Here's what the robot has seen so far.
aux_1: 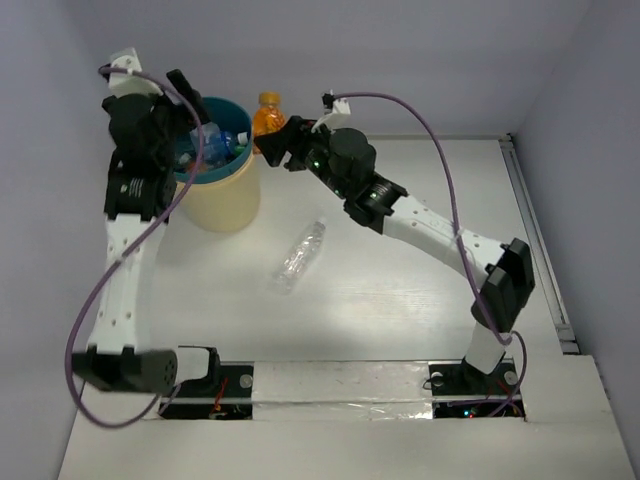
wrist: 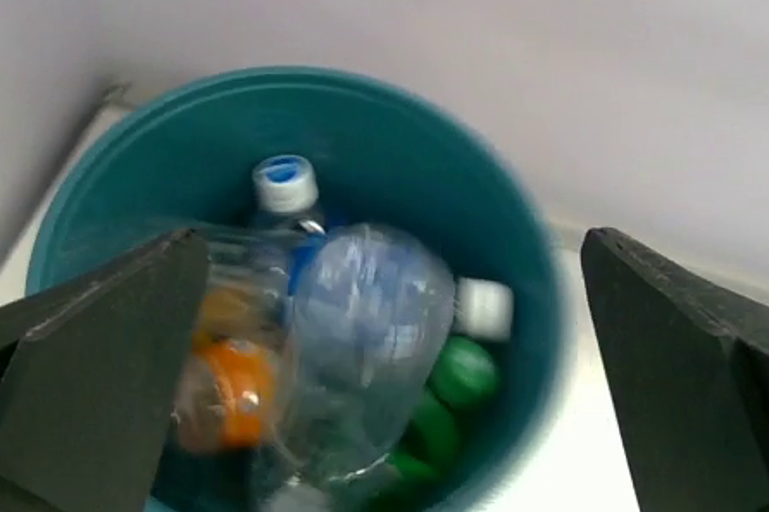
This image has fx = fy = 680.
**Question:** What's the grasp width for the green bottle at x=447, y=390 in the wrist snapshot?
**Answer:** 3.6 cm.

